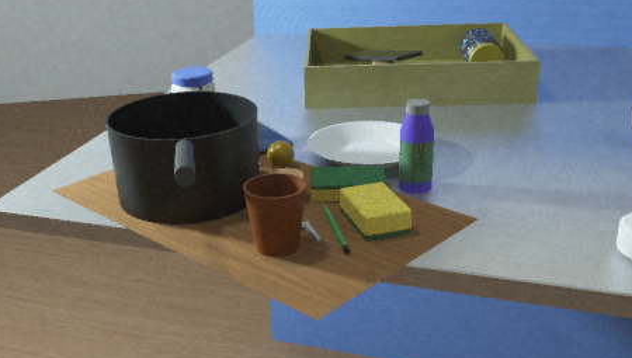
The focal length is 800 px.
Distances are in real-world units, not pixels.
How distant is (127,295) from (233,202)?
1.68 m

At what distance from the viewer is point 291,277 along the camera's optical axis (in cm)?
87.6

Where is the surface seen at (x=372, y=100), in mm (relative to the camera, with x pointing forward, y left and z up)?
(1409, -99, 137)

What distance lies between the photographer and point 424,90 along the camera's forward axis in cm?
140.1

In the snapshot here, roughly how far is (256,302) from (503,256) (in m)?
1.69

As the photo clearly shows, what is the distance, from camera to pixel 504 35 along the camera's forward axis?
162.8 cm

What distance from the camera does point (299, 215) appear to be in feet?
2.98

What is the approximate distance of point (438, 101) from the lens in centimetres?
140.9

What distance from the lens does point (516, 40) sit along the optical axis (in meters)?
1.53

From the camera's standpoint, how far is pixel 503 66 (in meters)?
1.38

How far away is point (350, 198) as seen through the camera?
98.6 cm

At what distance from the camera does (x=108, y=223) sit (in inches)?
39.74

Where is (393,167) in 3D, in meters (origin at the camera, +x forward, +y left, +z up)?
(1.159, -0.112, 0.016)

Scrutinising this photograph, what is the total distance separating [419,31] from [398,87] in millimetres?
302

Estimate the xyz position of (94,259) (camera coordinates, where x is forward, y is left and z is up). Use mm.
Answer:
(2813, 795, -287)
